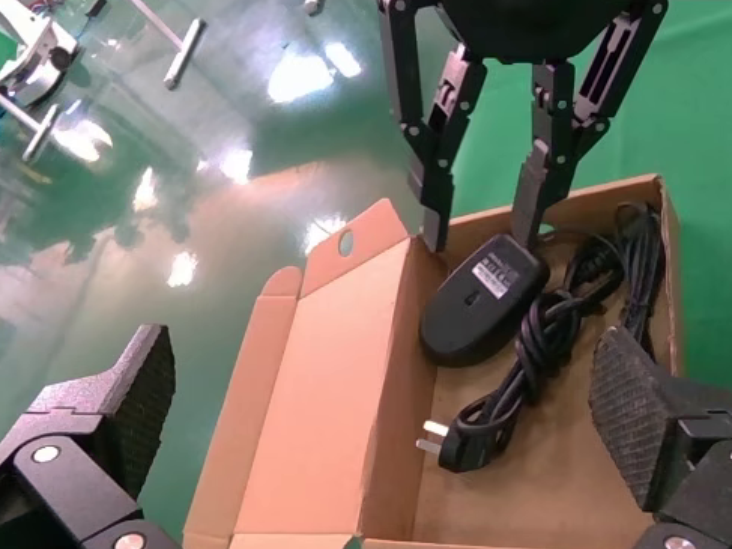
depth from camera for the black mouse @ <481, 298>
Approx. 46.7 centimetres.
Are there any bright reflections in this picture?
Yes, bright lights are glaring off the shiny floor in the upper left.
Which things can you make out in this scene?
Open cardboard box, black rounded device, black cables with a plug, robot grippers, shiny floor
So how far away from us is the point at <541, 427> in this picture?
Approx. 42.9 centimetres.
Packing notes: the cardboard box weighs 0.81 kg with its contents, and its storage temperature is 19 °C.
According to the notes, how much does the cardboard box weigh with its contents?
0.81 kg
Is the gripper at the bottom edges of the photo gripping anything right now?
No, its jaws are wide apart and nothing is held between them.
